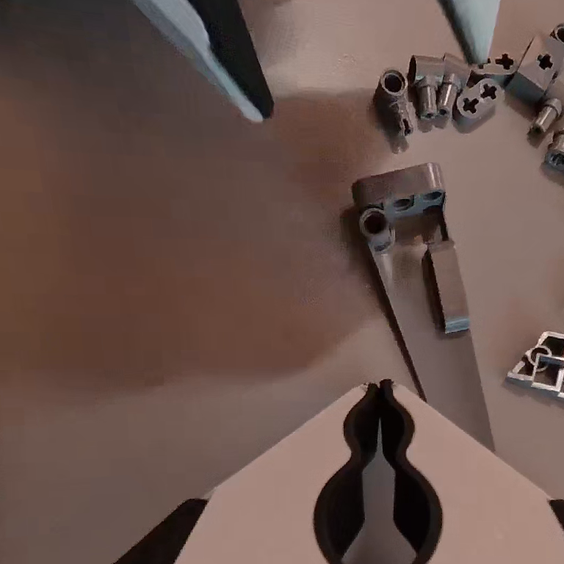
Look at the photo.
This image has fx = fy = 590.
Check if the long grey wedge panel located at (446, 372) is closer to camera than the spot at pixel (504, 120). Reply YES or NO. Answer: YES
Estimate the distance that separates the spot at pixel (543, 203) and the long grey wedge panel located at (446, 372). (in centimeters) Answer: Around 6.0 centimeters, point to point.
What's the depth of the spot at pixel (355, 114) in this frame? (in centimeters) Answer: Maybe 17.9 centimeters.
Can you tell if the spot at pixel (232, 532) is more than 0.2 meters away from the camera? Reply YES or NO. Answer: NO
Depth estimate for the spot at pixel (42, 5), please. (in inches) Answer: About 7.1 inches.
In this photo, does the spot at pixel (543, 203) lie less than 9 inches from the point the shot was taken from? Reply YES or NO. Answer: YES
